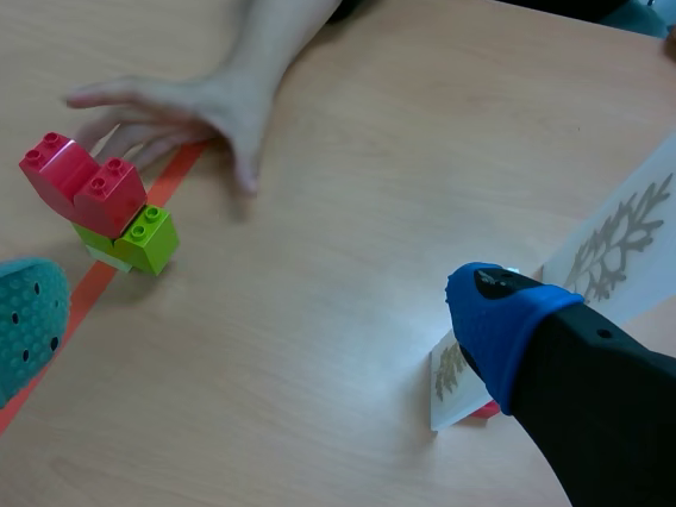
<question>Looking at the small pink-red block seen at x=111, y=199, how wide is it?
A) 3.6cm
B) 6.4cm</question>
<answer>A) 3.6cm</answer>
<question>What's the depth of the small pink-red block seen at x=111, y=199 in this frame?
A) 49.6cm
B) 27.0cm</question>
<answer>B) 27.0cm</answer>
